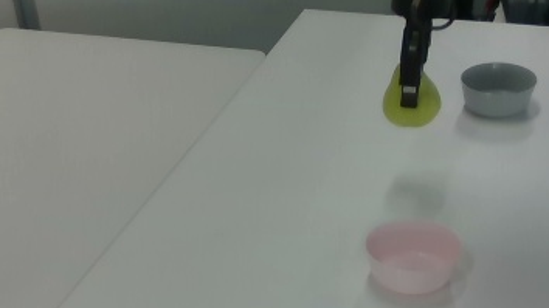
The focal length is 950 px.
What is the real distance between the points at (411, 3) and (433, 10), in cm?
2.8
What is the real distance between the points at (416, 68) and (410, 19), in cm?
6.2
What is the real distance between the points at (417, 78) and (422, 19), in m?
0.074
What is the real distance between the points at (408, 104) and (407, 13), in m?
0.128
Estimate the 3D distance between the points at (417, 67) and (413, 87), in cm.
4.8
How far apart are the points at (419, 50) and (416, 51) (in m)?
0.004
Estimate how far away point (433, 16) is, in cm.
118.6
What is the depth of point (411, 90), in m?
1.249
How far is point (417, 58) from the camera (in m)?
1.189
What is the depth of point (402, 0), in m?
1.184
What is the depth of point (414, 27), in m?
1.195
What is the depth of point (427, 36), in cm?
121.8
